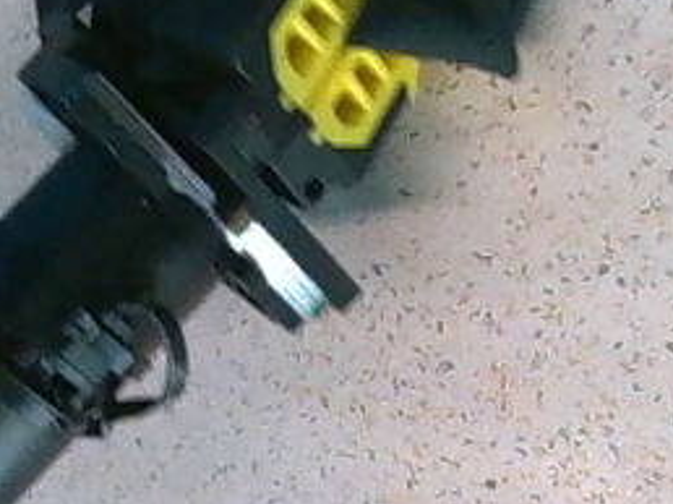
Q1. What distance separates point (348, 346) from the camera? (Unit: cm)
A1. 33.8

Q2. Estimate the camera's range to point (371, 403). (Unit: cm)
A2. 33.3

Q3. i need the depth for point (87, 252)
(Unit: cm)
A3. 24.8

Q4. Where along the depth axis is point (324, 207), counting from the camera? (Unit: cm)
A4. 34.2

